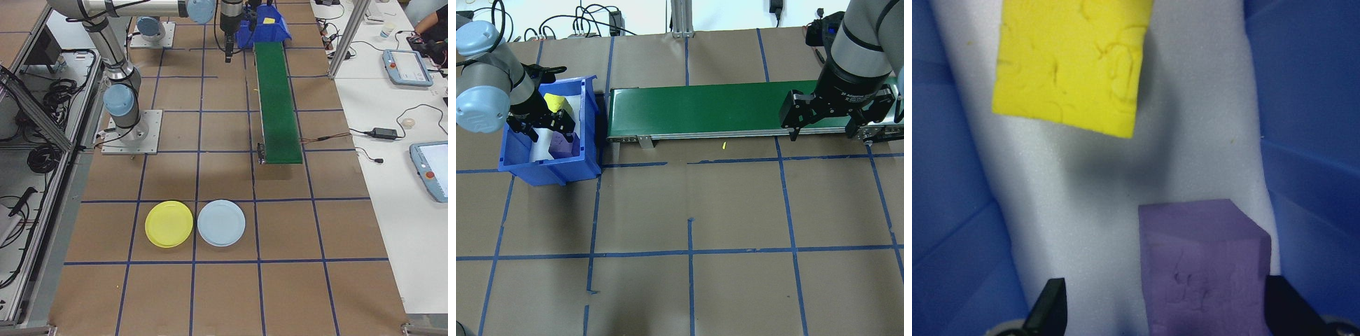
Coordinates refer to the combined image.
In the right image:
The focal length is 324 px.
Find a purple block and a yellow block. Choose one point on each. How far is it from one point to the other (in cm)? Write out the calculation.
Purple block: pixel (1203, 267), depth ≈ 15.0 cm
Yellow block: pixel (1073, 63), depth ≈ 13.1 cm
Offset in the image plane ≈ 10.5 cm
Depth offset = 15.0 - 13.1 = 1.9 cm
Total distance = √(offset in the image plane² + depth offset²) = √(10.5² + 1.9²) = 10.7 cm
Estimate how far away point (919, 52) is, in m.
0.163
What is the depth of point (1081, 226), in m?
0.208
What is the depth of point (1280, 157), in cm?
18.2
